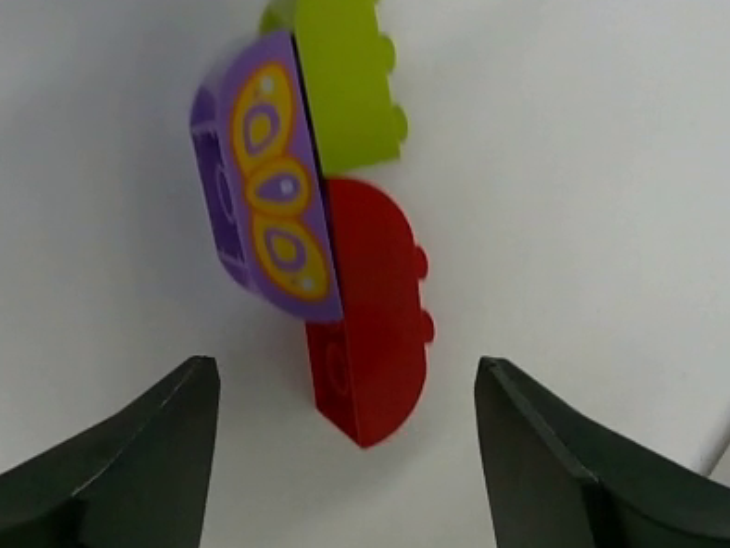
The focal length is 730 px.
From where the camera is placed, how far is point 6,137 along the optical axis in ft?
0.521

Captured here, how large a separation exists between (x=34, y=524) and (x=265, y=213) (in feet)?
0.297

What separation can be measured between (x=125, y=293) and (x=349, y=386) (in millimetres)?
57

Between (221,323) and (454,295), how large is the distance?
6.6cm

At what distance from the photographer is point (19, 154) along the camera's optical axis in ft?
0.525

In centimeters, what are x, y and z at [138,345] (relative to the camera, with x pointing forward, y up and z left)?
(17.5, -1.7, 5.5)

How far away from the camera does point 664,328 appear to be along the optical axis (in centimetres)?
23.9

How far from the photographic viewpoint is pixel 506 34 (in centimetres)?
20.3

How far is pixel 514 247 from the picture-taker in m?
0.213

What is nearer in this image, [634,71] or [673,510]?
[673,510]

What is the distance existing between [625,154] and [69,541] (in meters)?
0.198

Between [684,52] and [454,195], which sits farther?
[684,52]

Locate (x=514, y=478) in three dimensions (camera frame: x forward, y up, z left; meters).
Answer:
(0.115, -0.032, -0.024)

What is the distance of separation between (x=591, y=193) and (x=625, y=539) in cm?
16.5

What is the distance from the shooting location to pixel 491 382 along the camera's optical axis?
5.35 inches

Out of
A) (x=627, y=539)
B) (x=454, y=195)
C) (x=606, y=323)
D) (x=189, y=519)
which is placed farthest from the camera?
(x=606, y=323)

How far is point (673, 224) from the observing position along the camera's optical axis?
0.771 feet

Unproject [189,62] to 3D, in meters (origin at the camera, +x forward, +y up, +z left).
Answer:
(0.172, 0.050, 0.041)

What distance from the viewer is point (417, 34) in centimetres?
19.3

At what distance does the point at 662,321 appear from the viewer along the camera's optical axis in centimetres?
23.8

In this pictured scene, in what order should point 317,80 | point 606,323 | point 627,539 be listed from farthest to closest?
point 606,323 > point 317,80 > point 627,539

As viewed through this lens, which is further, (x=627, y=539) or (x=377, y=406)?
(x=377, y=406)

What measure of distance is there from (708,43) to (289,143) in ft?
0.511
